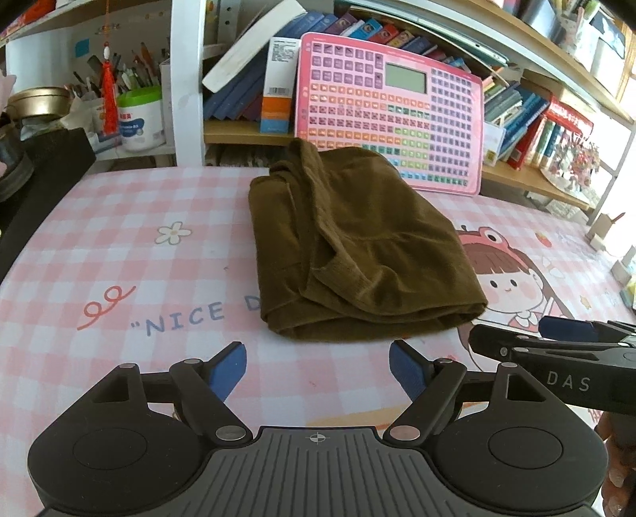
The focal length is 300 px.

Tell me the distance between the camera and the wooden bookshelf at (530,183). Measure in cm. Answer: 47.9
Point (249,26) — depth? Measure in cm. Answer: 25.7
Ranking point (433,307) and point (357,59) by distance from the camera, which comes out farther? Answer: point (357,59)
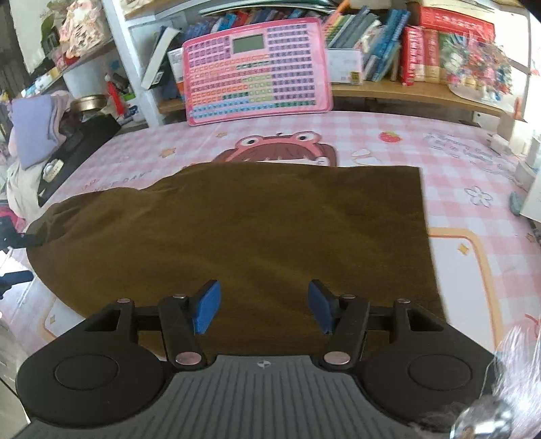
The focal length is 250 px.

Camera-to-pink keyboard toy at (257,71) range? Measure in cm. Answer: 44.3
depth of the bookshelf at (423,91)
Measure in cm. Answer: 40.0
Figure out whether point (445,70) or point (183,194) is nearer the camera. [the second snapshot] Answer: point (183,194)
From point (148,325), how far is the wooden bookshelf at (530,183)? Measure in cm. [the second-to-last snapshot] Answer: 67.1
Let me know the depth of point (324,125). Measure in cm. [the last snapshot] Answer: 40.8
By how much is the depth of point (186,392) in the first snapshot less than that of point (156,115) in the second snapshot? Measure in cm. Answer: 50.8
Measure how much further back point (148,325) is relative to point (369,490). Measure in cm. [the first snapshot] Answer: 15.3
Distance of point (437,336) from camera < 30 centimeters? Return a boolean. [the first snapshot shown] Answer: true
